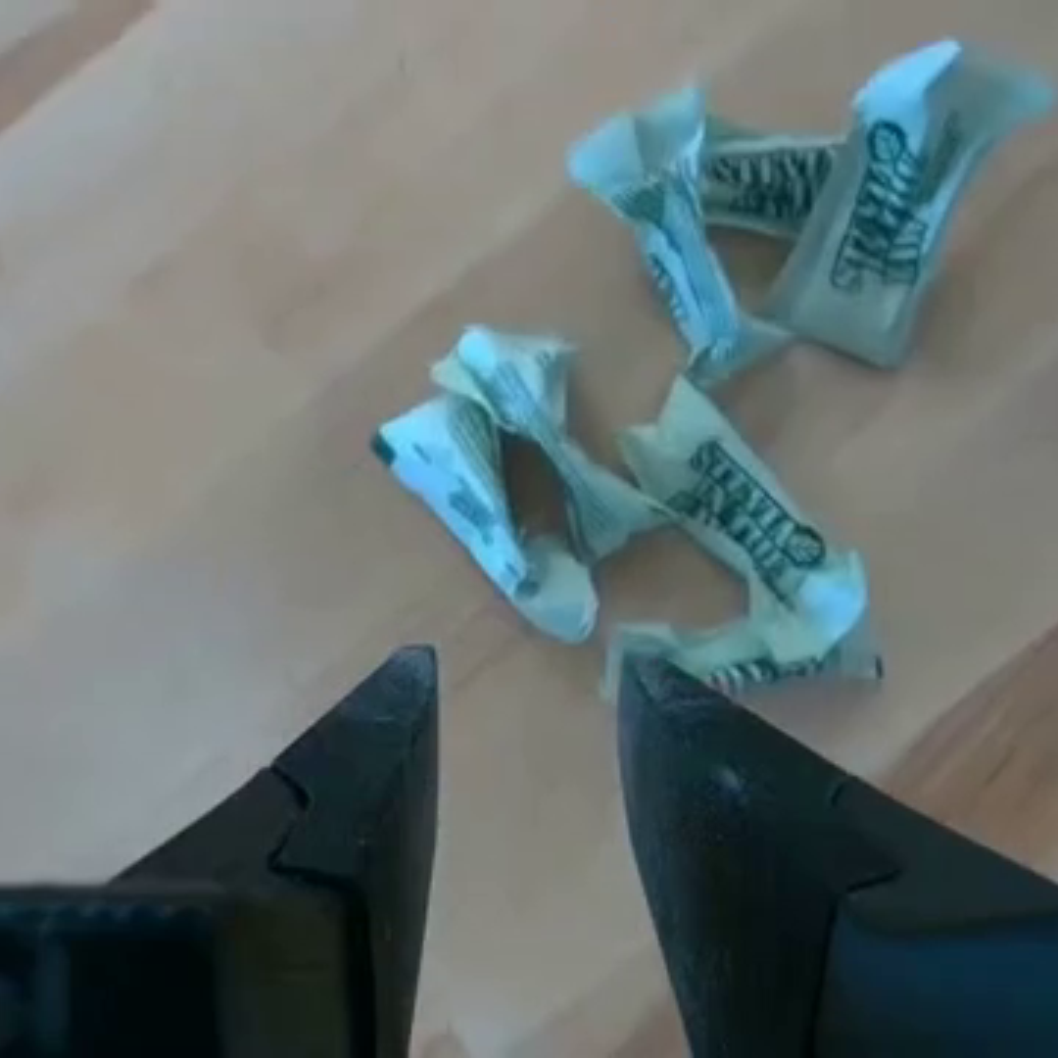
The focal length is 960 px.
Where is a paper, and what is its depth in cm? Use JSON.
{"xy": [947, 101], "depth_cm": 16.9}
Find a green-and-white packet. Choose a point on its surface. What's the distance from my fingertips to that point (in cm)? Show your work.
Where the fingertips would meet: at (541, 704), depth ≈ 11.0 cm
Green-and-white packet: at (633, 163), depth ≈ 18.2 cm
Ahead = object depth - fingertip depth = 18.2 - 11.0 = 7.2 cm
Right of the fingertips ≈ 2.5 cm
Down from the fingertips ≈ -9.1 cm
Total distance = √(ahead² + right² + down²) = √(7.2² + 2.5² + (-9.1)²) = 11.9 cm
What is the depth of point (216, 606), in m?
0.204
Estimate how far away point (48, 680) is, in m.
0.205
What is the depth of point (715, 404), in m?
0.200
